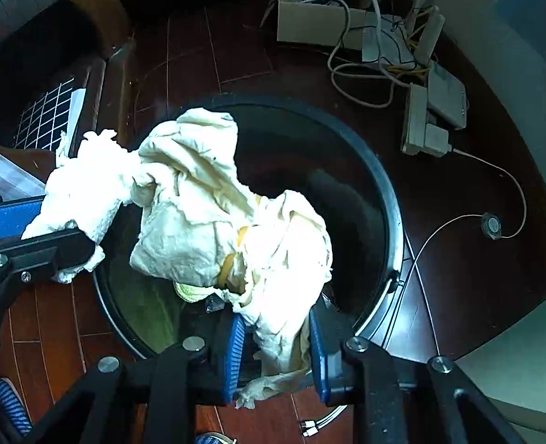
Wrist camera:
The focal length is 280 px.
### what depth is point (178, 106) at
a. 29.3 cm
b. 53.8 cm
b

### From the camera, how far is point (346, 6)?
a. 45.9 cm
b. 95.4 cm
a

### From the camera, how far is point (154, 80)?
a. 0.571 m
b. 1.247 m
a

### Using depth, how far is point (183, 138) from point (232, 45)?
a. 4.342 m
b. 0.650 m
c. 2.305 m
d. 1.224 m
b

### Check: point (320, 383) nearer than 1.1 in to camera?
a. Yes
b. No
b

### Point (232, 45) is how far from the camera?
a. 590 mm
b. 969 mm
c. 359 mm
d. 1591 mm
a

